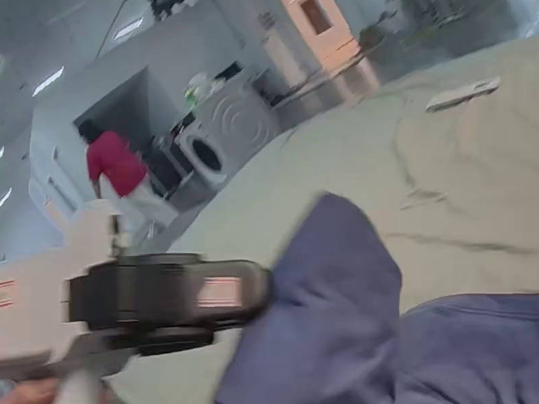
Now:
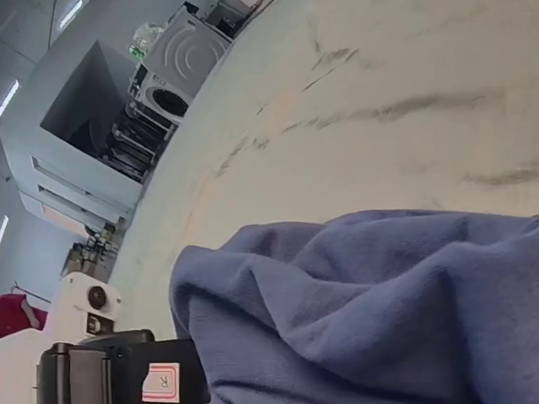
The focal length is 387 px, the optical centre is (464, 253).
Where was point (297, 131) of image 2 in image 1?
[398, 239]
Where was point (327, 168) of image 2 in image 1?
[429, 269]
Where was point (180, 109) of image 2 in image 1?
[213, 165]
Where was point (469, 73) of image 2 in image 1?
[523, 236]
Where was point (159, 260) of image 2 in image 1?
hidden
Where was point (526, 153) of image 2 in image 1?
out of view
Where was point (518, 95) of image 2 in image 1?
out of view
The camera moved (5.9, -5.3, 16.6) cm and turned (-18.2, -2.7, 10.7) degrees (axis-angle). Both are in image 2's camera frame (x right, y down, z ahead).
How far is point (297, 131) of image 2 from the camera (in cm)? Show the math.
Same point in image 1: (398, 239)
Lens distortion: too large to triangulate
Depth ≈ 28.1 cm
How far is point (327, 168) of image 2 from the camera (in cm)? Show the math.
Same point in image 1: (429, 269)
Lens distortion: too large to triangulate
Depth ≈ 22.7 cm
